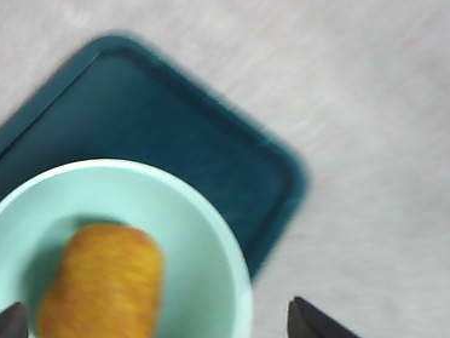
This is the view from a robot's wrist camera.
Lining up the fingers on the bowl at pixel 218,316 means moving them 26 mm right and 77 mm down.
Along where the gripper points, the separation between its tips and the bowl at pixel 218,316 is 113 mm.
